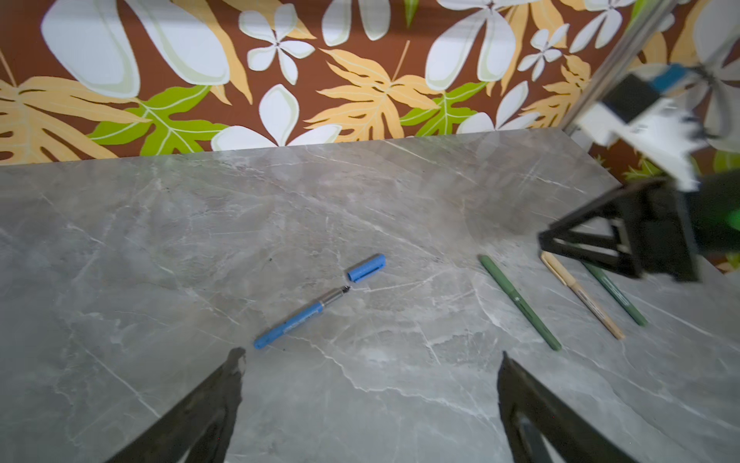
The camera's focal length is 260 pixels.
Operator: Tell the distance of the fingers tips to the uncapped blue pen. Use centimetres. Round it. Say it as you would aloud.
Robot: twenty-two centimetres
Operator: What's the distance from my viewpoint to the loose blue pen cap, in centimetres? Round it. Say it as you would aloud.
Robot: thirty-five centimetres
